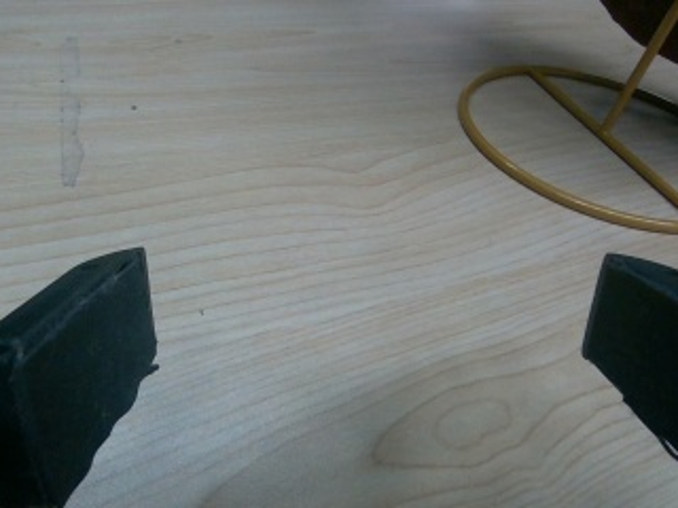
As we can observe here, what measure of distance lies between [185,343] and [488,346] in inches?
3.77

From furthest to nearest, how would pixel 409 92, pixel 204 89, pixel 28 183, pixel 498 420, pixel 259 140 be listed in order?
1. pixel 409 92
2. pixel 204 89
3. pixel 259 140
4. pixel 28 183
5. pixel 498 420

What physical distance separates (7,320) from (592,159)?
0.264m

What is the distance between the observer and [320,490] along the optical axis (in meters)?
0.113

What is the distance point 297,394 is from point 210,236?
0.234 feet

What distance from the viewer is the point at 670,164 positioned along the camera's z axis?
0.825 ft

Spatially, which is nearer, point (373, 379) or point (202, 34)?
point (373, 379)

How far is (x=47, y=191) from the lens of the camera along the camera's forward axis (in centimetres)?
17.6

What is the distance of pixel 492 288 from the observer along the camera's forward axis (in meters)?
0.169

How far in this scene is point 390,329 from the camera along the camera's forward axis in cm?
15.0

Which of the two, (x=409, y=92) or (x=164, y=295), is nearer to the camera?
(x=164, y=295)

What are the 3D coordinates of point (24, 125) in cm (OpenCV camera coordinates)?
(-14.3, -5.8, 20.4)

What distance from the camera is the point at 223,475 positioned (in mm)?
112

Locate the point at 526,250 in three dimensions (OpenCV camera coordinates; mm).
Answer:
(75, -1, 187)

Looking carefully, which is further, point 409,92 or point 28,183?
point 409,92

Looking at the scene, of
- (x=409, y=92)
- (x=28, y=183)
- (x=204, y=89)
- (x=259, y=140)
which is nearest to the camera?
(x=28, y=183)

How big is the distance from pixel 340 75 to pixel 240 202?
136mm

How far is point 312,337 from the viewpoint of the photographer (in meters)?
0.144

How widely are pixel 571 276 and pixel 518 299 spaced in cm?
2.9

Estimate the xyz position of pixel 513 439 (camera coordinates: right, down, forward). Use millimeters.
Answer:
(49, 52, 129)

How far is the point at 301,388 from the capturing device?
0.431ft

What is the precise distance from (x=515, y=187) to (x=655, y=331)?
15.1 centimetres

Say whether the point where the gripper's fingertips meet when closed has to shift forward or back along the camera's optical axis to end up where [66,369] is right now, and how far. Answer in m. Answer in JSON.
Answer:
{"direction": "back", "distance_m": 0.052}

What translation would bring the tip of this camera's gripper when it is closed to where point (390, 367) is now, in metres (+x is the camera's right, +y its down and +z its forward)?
(0.009, 0.027, 0.027)

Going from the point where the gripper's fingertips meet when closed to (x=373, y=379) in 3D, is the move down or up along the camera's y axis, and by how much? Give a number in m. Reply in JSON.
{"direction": "down", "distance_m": 0.030}

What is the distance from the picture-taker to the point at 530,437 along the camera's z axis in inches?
5.11

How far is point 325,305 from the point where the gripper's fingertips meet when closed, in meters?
0.043
